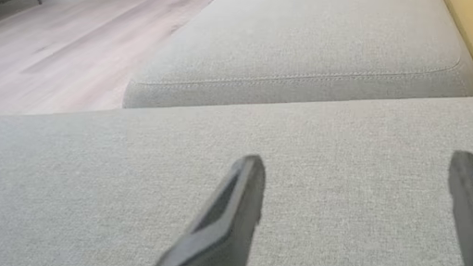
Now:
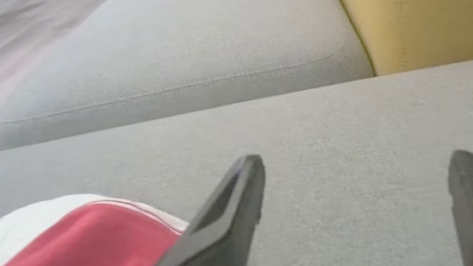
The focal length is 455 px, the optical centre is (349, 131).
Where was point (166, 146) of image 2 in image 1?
[301, 129]
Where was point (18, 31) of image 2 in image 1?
[136, 3]
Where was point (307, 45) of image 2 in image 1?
[424, 56]
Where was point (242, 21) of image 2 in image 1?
[362, 23]
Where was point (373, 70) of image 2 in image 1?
out of view
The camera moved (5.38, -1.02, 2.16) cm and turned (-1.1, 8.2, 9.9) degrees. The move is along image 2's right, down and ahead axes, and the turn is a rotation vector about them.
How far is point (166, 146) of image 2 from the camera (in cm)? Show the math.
Same point in image 1: (301, 129)
Lens distortion: small
Corrected for the turn = (301, 129) rotated by (1.1, -8.2, -9.9) degrees = (234, 134)
Parallax in x = 234 - 166 = 68 px
Pixels from centre = 234 - 349 = -115 px
Depth = (focal length × move right - pixels from centre × move ahead) / parallax = (455 × 5.38 - (-115) × 2.16) / 68 = (2447.9 - (-248.4)) / 68 = 2696.3 / 68 = 39.7 cm
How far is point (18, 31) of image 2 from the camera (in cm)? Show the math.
Same point in image 1: (136, 3)
Lens distortion: too large to triangulate
Depth ≈ 245.6 cm
